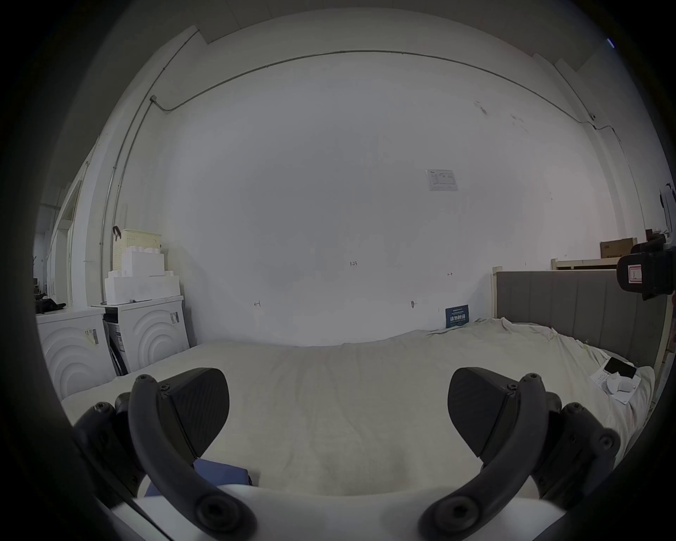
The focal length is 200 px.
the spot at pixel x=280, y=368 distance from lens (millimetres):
792
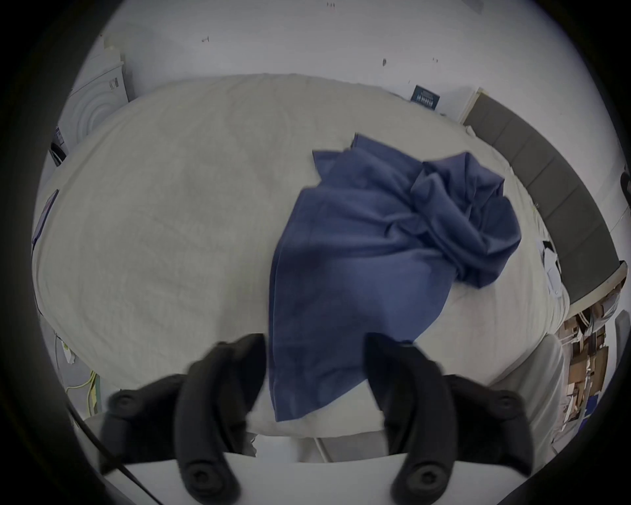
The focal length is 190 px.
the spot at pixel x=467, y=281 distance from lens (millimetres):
166
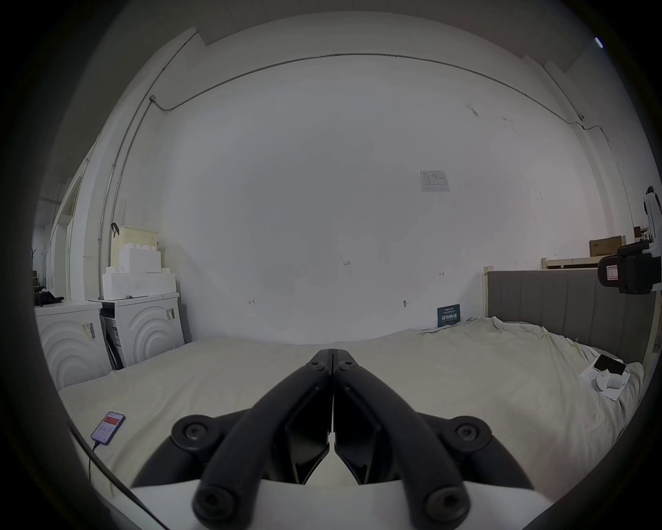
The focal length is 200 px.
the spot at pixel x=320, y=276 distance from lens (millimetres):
1195
